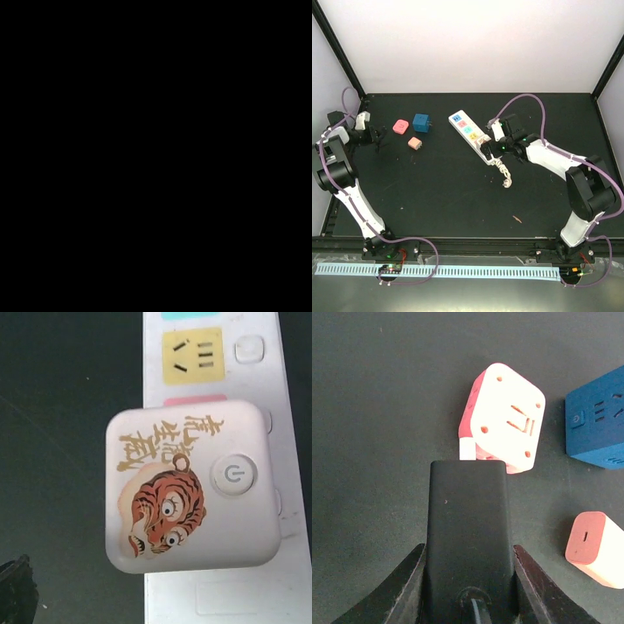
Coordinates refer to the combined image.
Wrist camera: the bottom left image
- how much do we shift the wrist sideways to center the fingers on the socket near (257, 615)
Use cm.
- 2.9 cm to the right or so.
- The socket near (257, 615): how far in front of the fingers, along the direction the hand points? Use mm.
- Looks like 34 mm.
